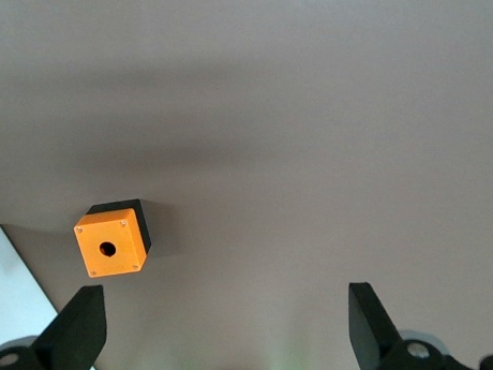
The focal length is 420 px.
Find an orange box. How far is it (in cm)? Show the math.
Pixel: (113, 234)
Edge pixels: (107, 204), (119, 274)
Span in pixels = sqrt((119 - 107)**2 + (274 - 204)**2) = 71 px
Physical span ~ 9.5 cm
Distance = focal length * physical span / span in pixels = 420 * 9.5 / 71 = 56.2 cm
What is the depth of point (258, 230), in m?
0.601
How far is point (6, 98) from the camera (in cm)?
54.8
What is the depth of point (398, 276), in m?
0.621
